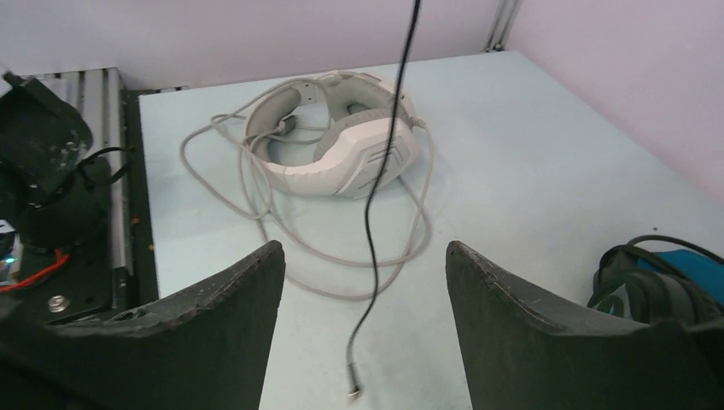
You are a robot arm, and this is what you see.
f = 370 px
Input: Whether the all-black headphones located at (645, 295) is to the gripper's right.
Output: yes
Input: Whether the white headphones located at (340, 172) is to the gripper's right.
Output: no
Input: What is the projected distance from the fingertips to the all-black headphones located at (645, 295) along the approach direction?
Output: about 0.05 metres
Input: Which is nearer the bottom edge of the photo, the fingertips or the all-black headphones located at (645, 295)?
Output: the all-black headphones located at (645, 295)
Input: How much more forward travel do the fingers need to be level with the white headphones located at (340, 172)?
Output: about 0.19 metres
